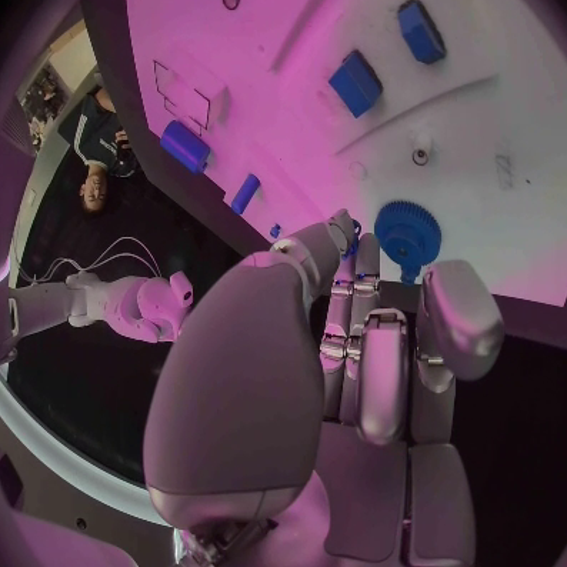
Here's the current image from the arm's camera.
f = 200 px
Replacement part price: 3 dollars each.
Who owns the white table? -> The photo doesn't show who owns the table, so I can't tell.
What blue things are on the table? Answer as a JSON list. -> ["gear", "blocks", "cylinders", "small peg"]
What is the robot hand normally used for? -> Grasping and handling objects
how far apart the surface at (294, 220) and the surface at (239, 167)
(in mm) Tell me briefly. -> Around 87 mm, point to point.
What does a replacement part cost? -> 3 dollars
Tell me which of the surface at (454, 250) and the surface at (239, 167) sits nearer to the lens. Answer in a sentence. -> That would be the surface at (454, 250).
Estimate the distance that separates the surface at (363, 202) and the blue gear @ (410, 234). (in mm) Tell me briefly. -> Just about 51 mm.
